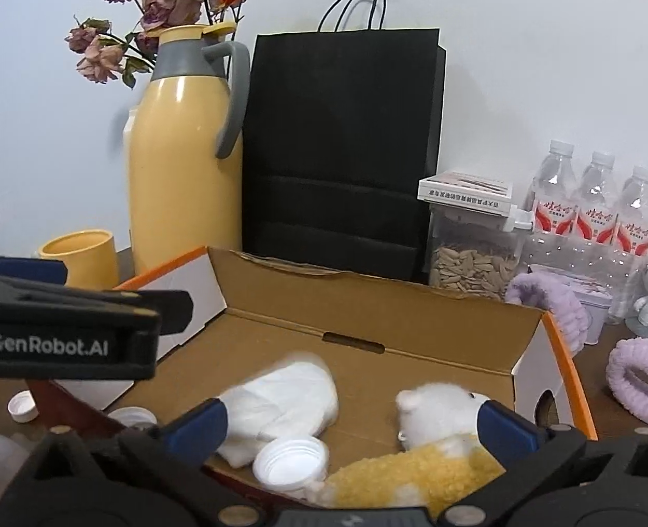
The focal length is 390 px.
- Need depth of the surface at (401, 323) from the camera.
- 33.3 centimetres
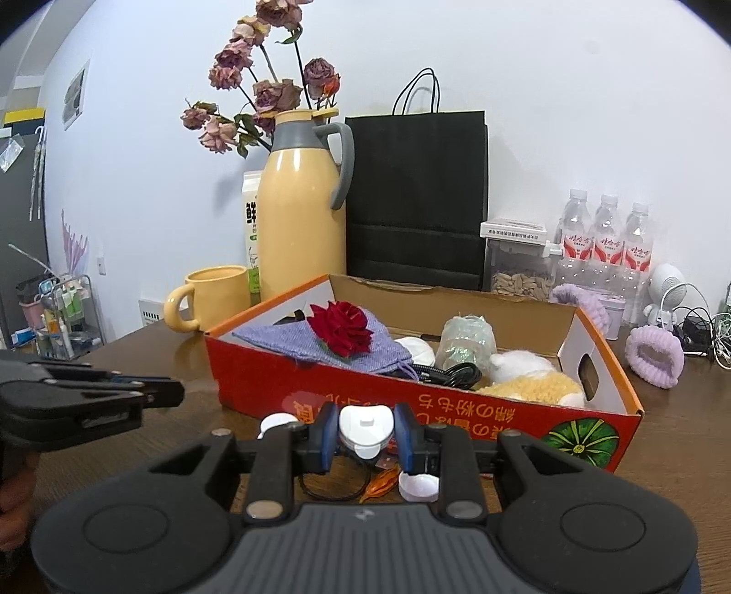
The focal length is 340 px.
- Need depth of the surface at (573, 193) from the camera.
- 48.0 centimetres
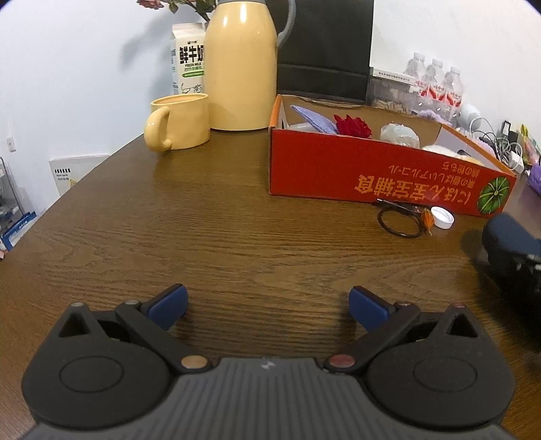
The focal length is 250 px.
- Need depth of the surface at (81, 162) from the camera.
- 80.0 centimetres
